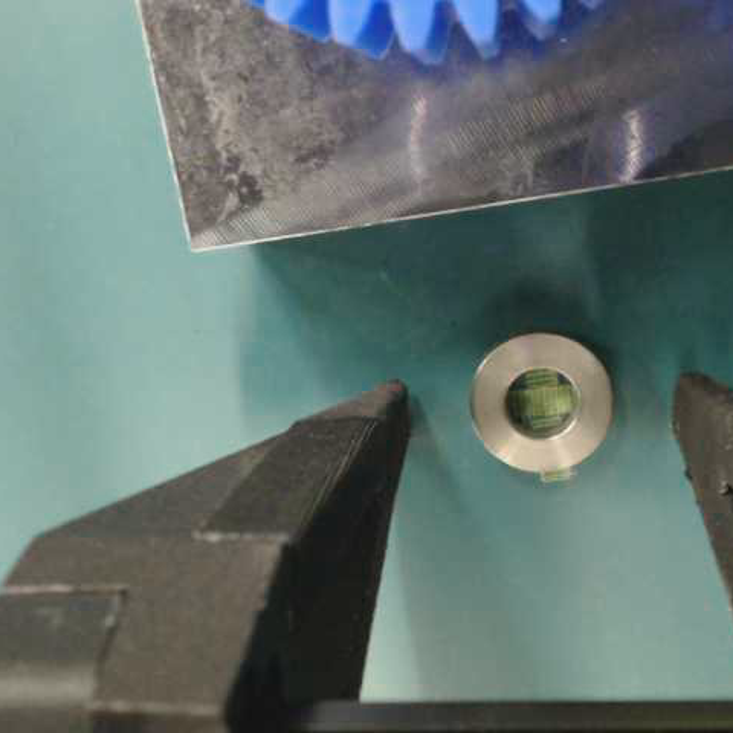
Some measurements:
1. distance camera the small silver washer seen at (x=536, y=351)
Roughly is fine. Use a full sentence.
Relative to the camera, the small silver washer seen at (x=536, y=351) sits at a depth of 6 in.
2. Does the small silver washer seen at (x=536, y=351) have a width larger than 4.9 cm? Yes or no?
no
